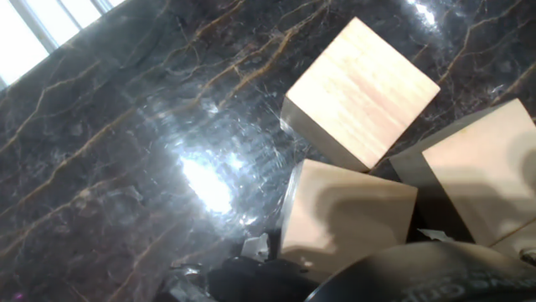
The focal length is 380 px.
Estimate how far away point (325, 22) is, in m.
0.265
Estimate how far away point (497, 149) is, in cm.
20.0
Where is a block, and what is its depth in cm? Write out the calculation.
Position in the image: (362, 92)
Edges: (313, 62), (398, 136)
Size in the image = √((398 - 313)² + (136 - 62)²) = 113 px
True size ≈ 6.0 cm
Distance = focal length × true size / size in the image = 380 × 6.0 / 113 = 20.2 cm
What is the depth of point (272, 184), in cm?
25.5
